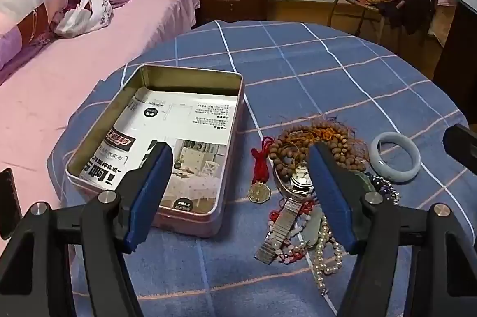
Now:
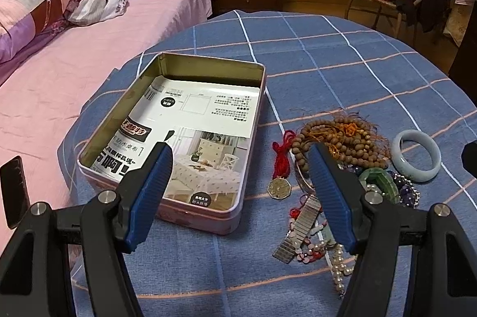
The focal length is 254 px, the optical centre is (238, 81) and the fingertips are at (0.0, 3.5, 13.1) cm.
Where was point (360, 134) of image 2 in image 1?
[337, 138]
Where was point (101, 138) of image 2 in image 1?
[88, 148]
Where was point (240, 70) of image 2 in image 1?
[219, 80]
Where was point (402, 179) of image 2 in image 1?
[381, 180]
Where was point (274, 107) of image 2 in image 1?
[253, 114]
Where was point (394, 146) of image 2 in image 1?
[372, 149]
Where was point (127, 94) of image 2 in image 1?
[112, 105]
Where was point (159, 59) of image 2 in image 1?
[141, 71]
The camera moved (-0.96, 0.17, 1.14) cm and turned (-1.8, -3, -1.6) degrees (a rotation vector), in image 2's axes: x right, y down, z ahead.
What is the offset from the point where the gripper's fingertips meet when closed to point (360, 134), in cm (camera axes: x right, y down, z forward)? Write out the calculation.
Match in image 1: (337, 138)
Lens distortion: too large to triangulate
Depth by eye ≈ 25.6 cm
Right of the camera ≈ 13.6 cm
Down from the camera ≈ 5.9 cm
Offset = (right, down, depth) − fingertips = (13.6, 5.9, 25.6) − (0.0, 3.5, 13.1) = (13.6, 2.4, 12.5) cm
Between the fingers? no
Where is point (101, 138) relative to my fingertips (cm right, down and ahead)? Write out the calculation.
Match in image 1: (88, 148)
Lens distortion: too large to triangulate
Depth by eye ≈ 22.7 cm
Right of the camera ≈ -13.9 cm
Down from the camera ≈ 5.8 cm
Offset = (right, down, depth) − fingertips = (-13.9, 5.8, 22.7) − (0.0, 3.5, 13.1) = (-13.9, 2.3, 9.6) cm
Between the fingers? no
